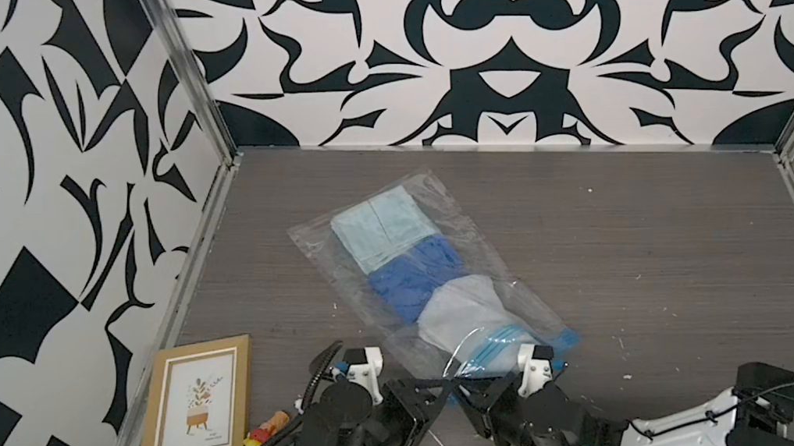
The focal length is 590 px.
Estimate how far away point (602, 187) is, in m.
1.188
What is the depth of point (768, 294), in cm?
101.4
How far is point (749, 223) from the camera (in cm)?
111.9
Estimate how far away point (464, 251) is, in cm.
104.5
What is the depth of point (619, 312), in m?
0.991
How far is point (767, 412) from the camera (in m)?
0.523
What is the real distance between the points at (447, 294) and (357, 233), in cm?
23.4
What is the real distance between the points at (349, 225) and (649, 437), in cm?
65.1
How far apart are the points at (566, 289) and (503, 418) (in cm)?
32.7
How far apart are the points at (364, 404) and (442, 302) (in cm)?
30.4
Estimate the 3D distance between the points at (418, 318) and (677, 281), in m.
0.455
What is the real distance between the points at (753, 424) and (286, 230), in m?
0.823
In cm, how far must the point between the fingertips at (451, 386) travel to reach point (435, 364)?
3.8
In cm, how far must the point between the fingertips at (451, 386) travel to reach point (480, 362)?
5.1
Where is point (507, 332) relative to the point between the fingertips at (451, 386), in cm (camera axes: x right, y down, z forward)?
7.7, -7.5, -0.1
